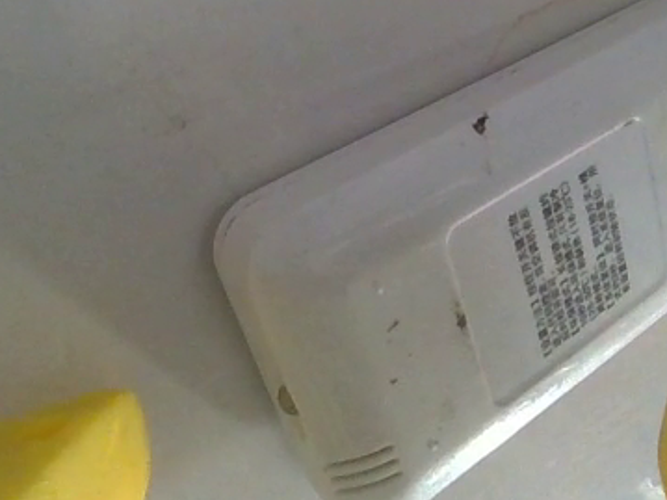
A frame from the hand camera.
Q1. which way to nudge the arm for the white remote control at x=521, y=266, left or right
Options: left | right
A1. right

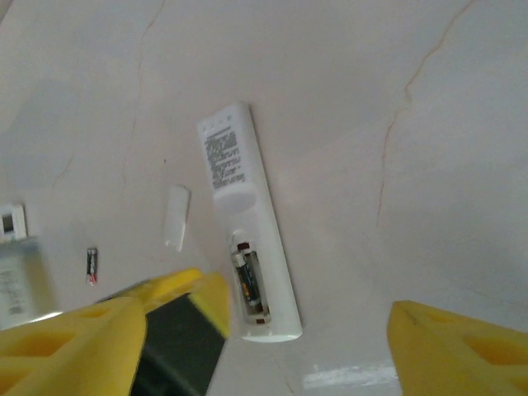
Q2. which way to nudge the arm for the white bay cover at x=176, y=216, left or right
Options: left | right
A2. left

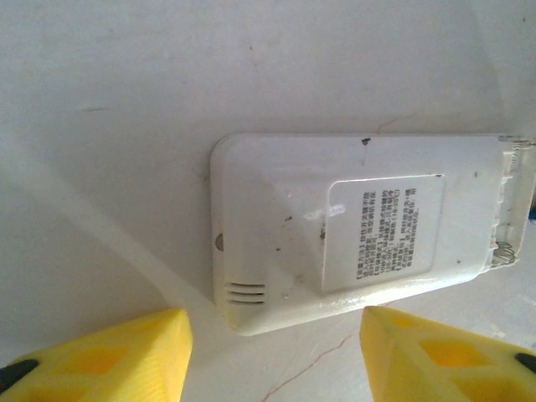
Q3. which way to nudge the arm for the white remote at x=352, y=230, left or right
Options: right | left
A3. right

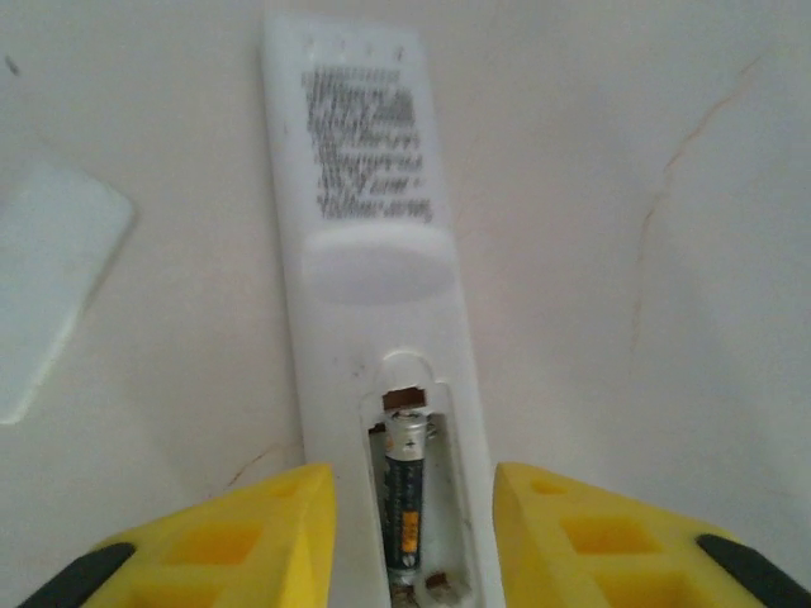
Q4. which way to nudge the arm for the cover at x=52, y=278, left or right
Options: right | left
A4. left

